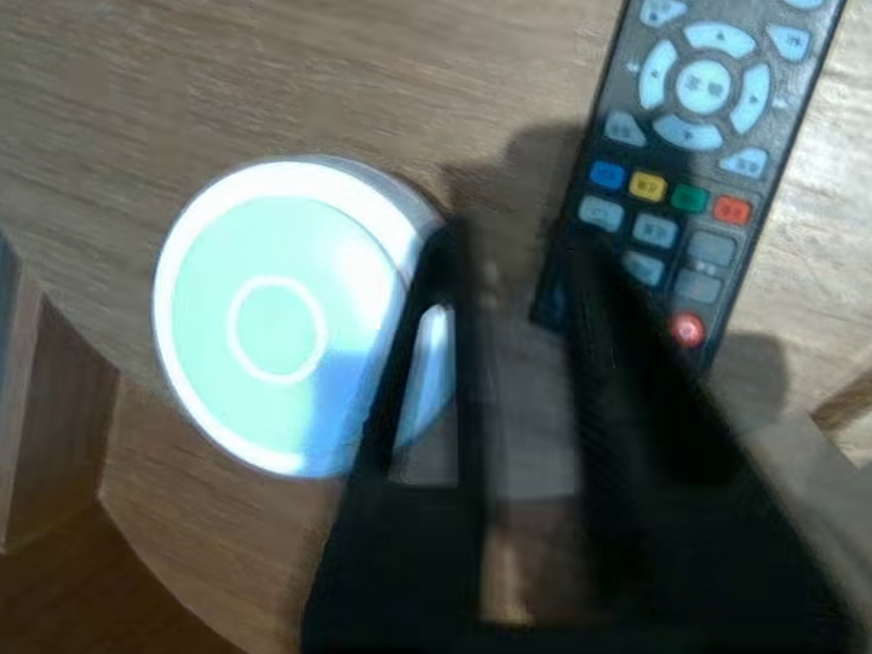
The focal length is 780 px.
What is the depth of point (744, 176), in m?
0.19
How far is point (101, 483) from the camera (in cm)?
40.9
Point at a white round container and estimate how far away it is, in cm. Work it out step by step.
Location: (298, 239)
Edge pixels: (222, 446), (330, 158)
Apparent span = √((330 − 222)² + (446 − 158)²) = 308 px
True span ≈ 8.0 cm
Distance = focal length × true span ÷ apparent span = 780 × 8.0 ÷ 308 = 20.3 cm
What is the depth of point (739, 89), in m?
0.19
